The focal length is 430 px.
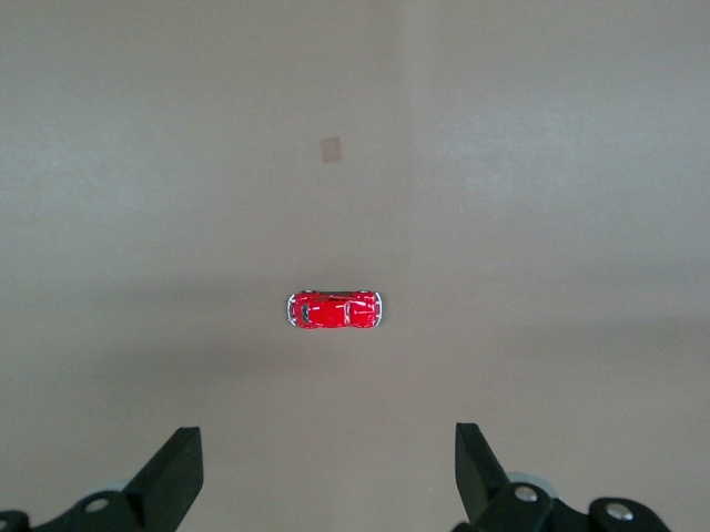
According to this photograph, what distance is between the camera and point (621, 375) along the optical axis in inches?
22.41

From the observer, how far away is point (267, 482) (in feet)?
1.916

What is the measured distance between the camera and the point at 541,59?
1.664ft

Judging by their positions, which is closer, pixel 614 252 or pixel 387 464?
pixel 614 252

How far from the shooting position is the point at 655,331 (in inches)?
22.08

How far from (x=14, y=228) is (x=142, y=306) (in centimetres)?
17.9

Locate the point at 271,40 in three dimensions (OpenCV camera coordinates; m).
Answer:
(-0.102, -0.269, 0.498)

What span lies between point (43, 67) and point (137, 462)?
0.508 metres

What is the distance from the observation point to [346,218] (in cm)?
53.3

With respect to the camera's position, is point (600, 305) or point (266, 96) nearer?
point (266, 96)

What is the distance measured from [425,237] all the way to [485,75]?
20.5 cm

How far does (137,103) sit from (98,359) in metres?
0.326

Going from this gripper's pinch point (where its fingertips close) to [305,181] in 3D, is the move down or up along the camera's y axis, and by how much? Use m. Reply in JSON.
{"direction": "up", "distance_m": 0.172}

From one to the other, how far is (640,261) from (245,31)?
1.845 ft

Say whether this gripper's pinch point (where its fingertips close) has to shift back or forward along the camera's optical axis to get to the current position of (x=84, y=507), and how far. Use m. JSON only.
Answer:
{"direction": "back", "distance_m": 0.063}

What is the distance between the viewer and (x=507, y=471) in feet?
1.931

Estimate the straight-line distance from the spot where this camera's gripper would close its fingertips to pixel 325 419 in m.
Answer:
0.432

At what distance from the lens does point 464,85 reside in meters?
0.510

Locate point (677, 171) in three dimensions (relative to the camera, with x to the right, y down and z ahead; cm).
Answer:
(39.6, -12.4, 53.0)

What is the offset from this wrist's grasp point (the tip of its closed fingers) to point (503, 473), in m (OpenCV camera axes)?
(0.050, -0.007, -0.048)

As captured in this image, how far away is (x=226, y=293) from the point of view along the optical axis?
0.545 m

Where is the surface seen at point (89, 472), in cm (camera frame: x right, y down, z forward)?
(-36.4, 27.3, 57.6)

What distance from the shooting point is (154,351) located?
55.3 centimetres

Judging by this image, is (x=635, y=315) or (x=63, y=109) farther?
(x=635, y=315)

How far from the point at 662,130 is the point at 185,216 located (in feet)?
1.953
